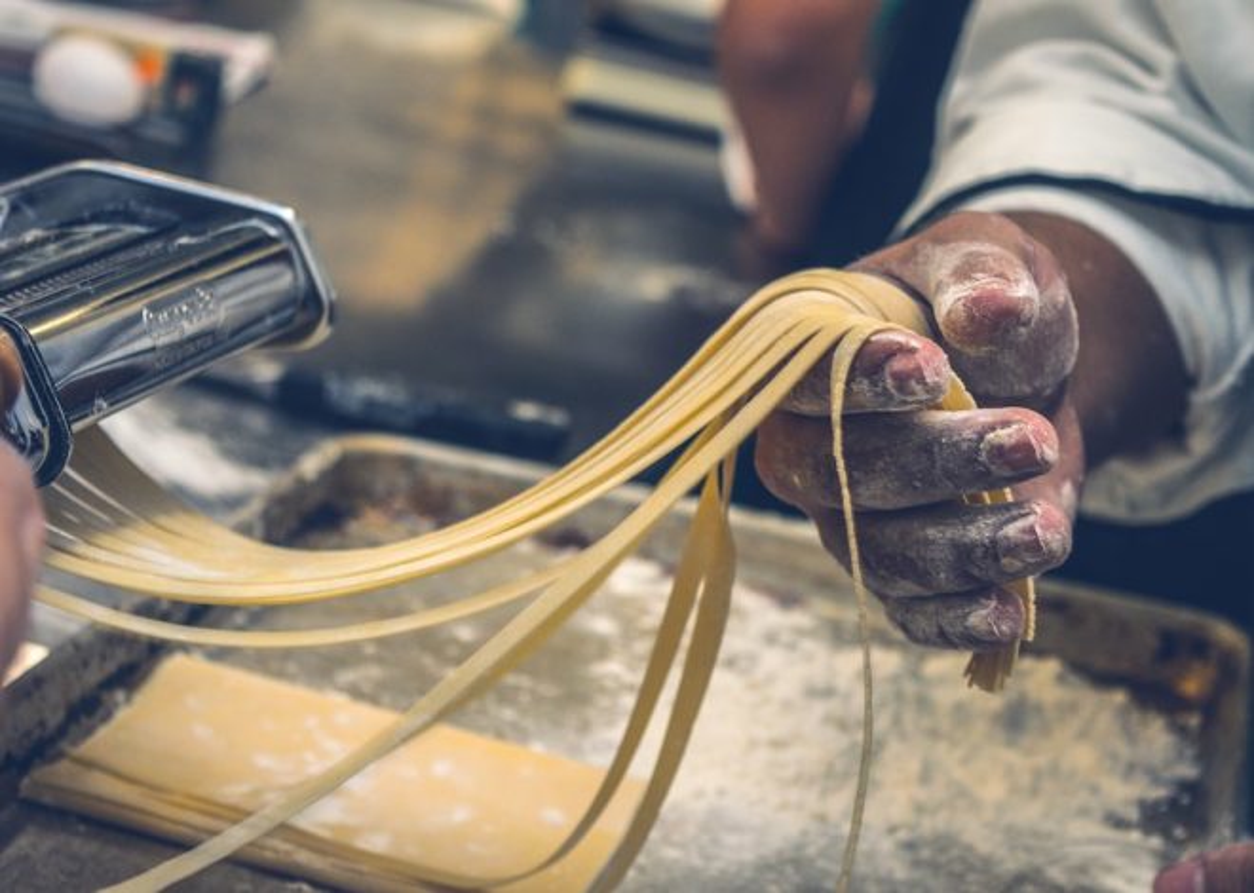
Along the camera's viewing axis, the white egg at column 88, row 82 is 1081 millimeters out.
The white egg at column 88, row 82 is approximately 38 millimeters in width.
